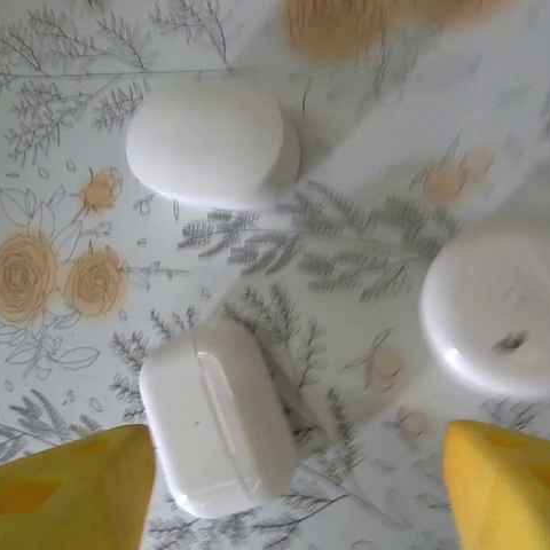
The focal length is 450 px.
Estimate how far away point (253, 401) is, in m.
0.136
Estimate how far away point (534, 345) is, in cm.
11.0
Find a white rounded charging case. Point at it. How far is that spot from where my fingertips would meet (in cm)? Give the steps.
Where the fingertips would meet: pixel (298, 445), depth: about 9.3 cm
White rounded charging case: pixel (222, 435), depth: about 13.3 cm
Forward = object depth - fingertip depth = 13.3 - 9.3 = 4.0 cm
Right of the fingertips: about -2.2 cm
Down from the fingertips: about 1.3 cm
Total distance = sqrt(forward^2 + right^2 + down^2) = sqrt(4.0^2 + (-2.2)^2 + 1.3^2) = 4.7 cm
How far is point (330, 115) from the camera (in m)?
0.158
